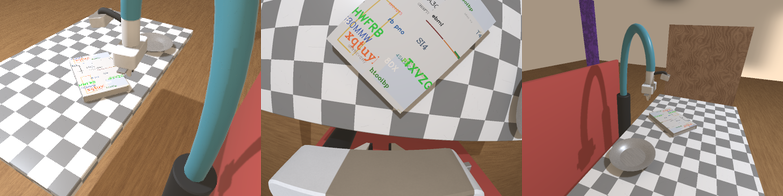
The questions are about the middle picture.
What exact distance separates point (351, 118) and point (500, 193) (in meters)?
2.23

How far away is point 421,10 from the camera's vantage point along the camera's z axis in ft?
0.52

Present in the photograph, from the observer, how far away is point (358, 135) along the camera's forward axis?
0.85 metres

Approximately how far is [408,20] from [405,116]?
0.14m

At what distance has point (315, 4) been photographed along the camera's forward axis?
0.17 m

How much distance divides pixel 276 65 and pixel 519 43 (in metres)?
0.44

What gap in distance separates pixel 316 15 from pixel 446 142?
0.98 meters

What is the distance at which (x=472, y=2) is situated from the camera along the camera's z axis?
15.5 centimetres

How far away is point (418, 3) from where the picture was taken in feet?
0.52

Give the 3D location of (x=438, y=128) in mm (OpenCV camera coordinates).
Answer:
(76, 49, 223)

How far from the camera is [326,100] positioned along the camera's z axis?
0.21 meters

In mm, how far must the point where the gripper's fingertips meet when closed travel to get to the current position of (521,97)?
279

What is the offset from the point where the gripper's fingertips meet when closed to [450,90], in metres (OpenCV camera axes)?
(0.099, -0.057, 0.075)

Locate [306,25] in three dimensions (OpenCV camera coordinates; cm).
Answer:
(-13.0, -11.0, 17.9)

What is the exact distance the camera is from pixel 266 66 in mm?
190

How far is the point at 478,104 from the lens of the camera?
0.21m

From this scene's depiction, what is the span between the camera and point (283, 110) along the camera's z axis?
8.27 inches

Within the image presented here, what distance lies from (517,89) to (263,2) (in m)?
0.52

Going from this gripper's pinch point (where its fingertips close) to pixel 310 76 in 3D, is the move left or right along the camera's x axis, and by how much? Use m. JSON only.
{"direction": "left", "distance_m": 0.113}

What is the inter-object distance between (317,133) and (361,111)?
0.95 m

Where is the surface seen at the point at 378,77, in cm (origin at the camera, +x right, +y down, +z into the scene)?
(-1.5, -2.5, 18.0)
